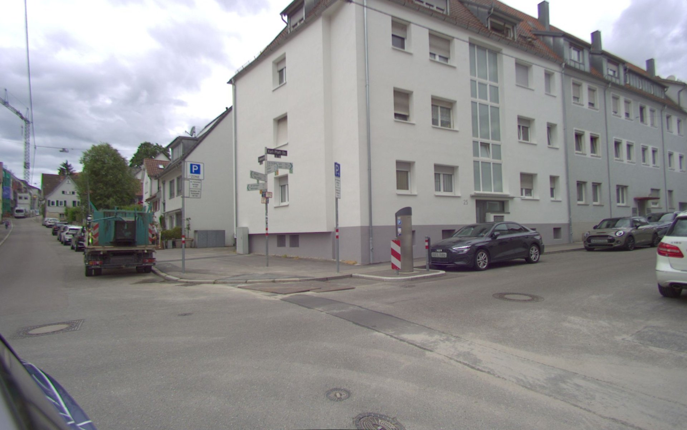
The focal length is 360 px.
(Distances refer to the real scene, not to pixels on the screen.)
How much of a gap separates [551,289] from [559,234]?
541 inches

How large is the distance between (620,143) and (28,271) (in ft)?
110

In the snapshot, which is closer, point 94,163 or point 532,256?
point 532,256

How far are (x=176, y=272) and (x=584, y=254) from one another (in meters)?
16.0

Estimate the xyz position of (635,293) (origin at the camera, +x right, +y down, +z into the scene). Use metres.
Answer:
(5.58, 1.45, 6.70)

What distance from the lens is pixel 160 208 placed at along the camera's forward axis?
1263 inches

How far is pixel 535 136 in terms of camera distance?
18.4 m

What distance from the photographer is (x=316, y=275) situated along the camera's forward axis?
35.8 feet

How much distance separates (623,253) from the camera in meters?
14.2

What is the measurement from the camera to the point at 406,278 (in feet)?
30.2

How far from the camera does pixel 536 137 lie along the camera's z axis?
1836 centimetres

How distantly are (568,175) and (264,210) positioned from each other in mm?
16793

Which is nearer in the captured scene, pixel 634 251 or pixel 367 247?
pixel 367 247

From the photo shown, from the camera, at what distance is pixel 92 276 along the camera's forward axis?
12.2m

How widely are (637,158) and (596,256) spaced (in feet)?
53.2

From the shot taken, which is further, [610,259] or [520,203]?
[520,203]

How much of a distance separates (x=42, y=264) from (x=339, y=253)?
1613 centimetres

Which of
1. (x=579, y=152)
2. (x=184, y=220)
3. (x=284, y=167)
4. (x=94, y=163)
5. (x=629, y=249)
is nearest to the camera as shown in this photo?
(x=284, y=167)

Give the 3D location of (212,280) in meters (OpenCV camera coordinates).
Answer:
(-3.83, 1.97, 10.86)

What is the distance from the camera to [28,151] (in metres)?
21.9

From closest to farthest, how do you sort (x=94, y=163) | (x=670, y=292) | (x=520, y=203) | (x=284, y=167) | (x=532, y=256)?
1. (x=670, y=292)
2. (x=532, y=256)
3. (x=284, y=167)
4. (x=520, y=203)
5. (x=94, y=163)

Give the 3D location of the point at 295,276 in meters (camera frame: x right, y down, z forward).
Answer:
(-1.32, 1.86, 10.91)

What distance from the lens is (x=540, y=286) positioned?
7.65 meters
